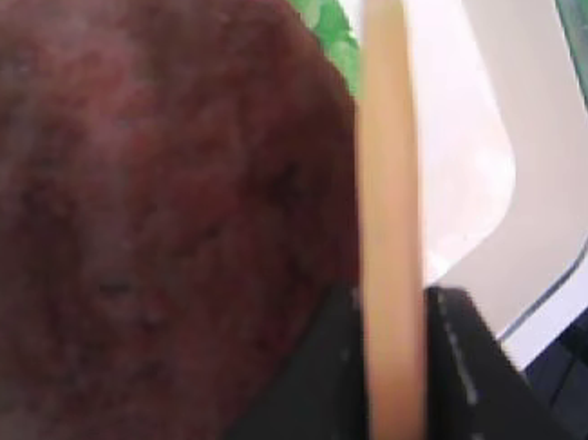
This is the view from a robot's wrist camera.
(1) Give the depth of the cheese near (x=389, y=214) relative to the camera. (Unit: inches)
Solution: 3 inches from the camera.
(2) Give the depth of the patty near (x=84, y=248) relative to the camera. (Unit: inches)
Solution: 6 inches from the camera.
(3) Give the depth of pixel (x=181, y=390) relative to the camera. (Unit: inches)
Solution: 6 inches from the camera.
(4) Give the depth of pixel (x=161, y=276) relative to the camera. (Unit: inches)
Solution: 6 inches from the camera.
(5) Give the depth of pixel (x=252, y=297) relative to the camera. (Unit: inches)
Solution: 6 inches from the camera.
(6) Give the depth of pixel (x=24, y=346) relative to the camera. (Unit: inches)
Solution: 6 inches from the camera.
